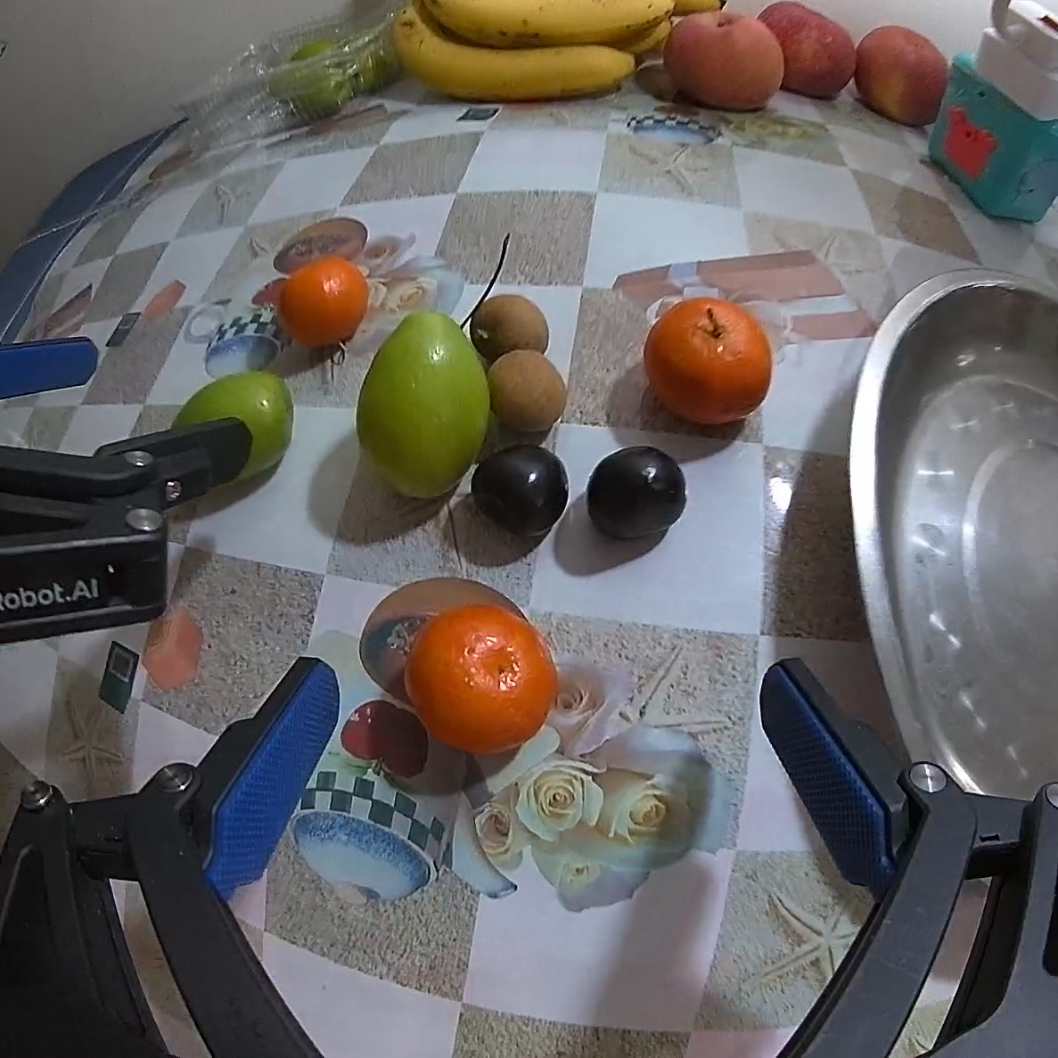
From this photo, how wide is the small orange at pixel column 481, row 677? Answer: roughly 3.6cm
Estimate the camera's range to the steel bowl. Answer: Estimated at 16.3cm.
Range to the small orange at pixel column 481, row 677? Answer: It's 11.9cm away.
